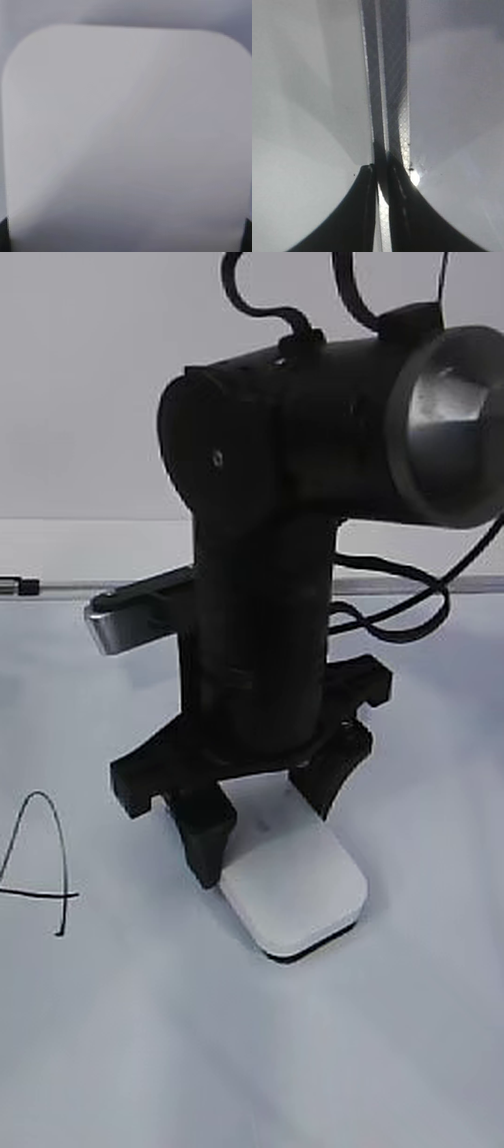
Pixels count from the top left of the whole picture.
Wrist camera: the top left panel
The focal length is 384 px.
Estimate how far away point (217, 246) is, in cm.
10.0
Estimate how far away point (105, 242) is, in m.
0.101
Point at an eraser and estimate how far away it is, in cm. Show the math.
Pixel: (128, 178)
Edges: (6, 191), (250, 191)
Size in the image = 250 - 6 = 244 px
Actual size ≈ 6.1 cm
Depth = focal length × actual size / size in the image = 384 × 6.1 / 244 = 9.6 cm
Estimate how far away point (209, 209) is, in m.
0.097
